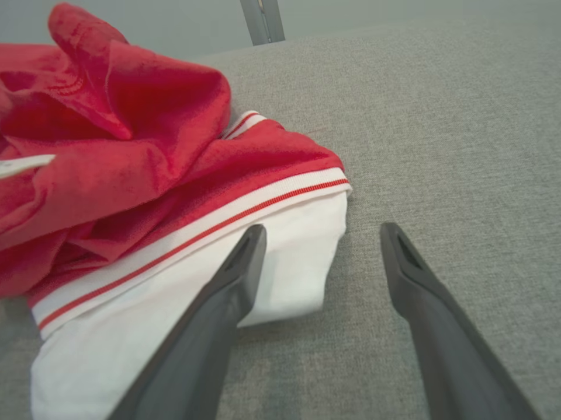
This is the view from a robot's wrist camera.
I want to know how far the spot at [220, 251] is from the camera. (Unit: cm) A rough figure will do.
14 cm.

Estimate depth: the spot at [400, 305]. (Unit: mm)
80 mm.

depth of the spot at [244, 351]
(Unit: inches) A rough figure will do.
The spot at [244, 351] sits about 5 in away.

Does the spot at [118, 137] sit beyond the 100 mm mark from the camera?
Yep

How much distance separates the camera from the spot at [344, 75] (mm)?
It's roughly 239 mm from the lens.

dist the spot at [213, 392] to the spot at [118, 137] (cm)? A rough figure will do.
14 cm

